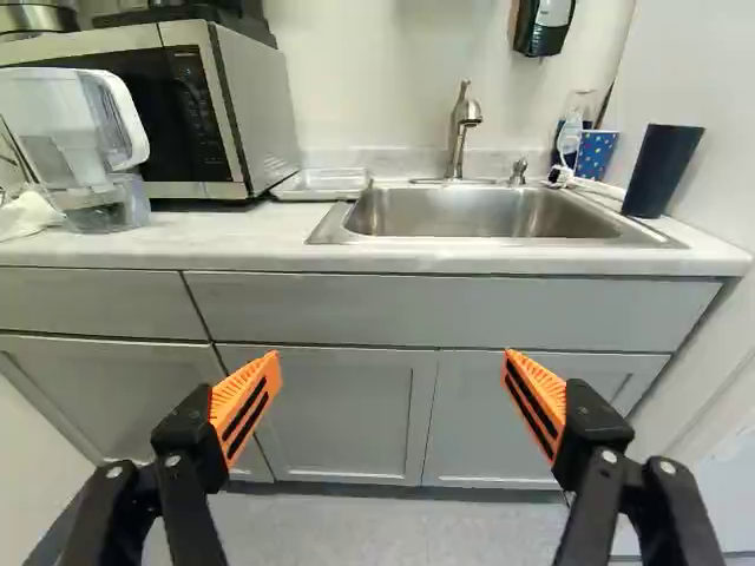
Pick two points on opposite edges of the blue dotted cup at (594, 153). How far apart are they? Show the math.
Physical span ≈ 8.2 cm
Opposite edges: (579, 150), (610, 157)
Span in pixels = √((610 - 579)² + (157 - 150)²) = 32 px
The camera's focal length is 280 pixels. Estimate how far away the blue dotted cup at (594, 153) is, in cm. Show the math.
Distance = focal length · physical span / span in pixels = 280 · 8.2 / 32 = 71.8 cm
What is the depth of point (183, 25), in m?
0.446
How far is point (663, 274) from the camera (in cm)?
44.3
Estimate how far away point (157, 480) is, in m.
0.098
